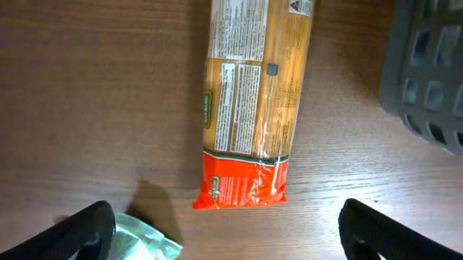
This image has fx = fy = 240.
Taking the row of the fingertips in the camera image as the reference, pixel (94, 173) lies above it.
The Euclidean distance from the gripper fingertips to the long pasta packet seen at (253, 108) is 111 mm.
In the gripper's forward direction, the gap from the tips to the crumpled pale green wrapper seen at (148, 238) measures 87 mm.
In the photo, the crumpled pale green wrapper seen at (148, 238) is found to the left of the gripper.
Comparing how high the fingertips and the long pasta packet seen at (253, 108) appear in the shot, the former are lower.
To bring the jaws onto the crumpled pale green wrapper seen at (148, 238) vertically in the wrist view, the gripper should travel 122 mm down.
